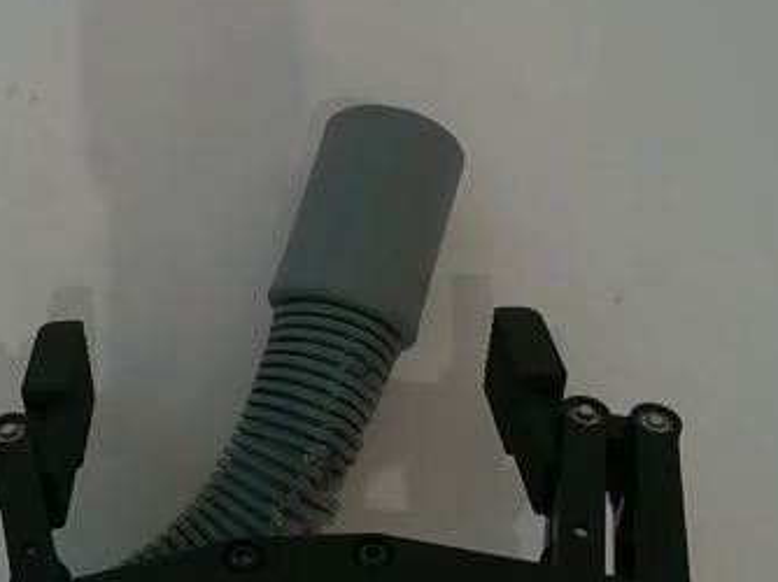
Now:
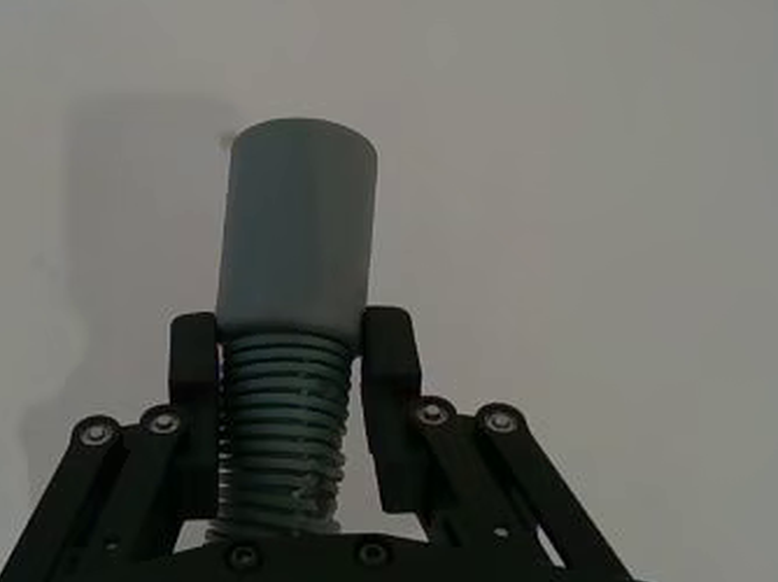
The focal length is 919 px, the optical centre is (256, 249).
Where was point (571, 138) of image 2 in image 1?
out of view
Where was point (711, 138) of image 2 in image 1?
out of view
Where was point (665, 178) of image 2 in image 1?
out of view
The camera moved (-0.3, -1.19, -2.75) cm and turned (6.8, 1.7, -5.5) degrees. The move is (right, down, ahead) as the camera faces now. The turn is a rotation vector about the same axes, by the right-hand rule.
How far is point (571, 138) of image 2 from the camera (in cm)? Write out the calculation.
Same point in image 1: out of view, so can't triangulate
Depth by eye ≈ 23.5 cm
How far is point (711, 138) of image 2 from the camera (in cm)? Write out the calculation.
Same point in image 1: out of view, so can't triangulate
Depth by eye ≈ 23.7 cm
